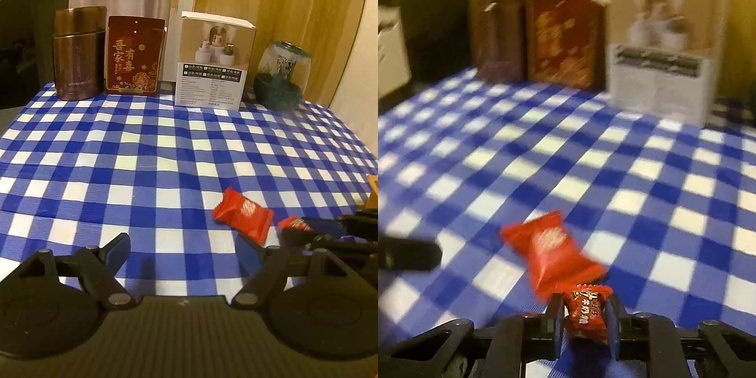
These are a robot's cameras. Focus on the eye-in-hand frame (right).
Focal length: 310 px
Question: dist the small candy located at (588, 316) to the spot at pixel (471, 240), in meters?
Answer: Approximately 0.133 meters.

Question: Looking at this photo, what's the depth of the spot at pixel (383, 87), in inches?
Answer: Approximately 46.0 inches.

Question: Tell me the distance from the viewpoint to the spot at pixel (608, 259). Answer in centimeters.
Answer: Approximately 21.1 centimeters.

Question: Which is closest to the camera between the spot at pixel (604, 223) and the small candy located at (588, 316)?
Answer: The small candy located at (588, 316).

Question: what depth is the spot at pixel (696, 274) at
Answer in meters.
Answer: Approximately 0.196 meters.

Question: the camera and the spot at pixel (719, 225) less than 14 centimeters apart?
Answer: Nope.

